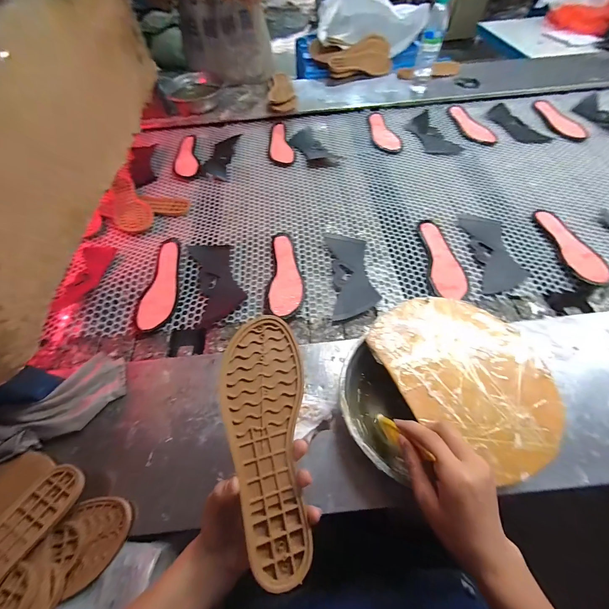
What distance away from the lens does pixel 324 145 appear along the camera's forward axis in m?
0.852

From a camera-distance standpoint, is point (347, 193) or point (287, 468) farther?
point (347, 193)

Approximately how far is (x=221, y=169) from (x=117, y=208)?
0.291m

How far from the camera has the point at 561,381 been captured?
0.425m

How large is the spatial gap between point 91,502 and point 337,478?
1.045 ft

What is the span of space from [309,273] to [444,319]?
0.932ft

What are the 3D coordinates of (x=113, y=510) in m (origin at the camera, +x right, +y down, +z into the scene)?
(-0.243, 0.263, 0.360)

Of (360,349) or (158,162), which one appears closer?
(360,349)

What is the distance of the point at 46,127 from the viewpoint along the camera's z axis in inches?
15.59

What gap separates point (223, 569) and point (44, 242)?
47.9 cm

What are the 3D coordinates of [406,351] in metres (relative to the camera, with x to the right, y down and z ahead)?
(0.143, 0.066, 0.397)

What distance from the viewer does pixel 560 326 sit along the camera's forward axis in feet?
1.556

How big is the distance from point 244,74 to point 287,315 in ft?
3.317

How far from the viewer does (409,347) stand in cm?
39.9

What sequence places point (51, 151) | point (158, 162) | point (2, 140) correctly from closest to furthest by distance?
point (2, 140) < point (51, 151) < point (158, 162)

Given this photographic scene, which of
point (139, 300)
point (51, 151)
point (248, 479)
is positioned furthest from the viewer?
point (139, 300)

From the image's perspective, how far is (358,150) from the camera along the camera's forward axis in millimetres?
830

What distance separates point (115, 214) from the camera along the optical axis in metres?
0.720

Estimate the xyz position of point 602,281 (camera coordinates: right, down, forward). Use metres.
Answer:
(0.552, -0.042, 0.525)

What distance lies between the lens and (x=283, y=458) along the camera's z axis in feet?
0.918

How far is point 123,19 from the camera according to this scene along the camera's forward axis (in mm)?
676

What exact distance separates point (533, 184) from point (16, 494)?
3.728 ft

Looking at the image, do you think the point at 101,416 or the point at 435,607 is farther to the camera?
the point at 101,416
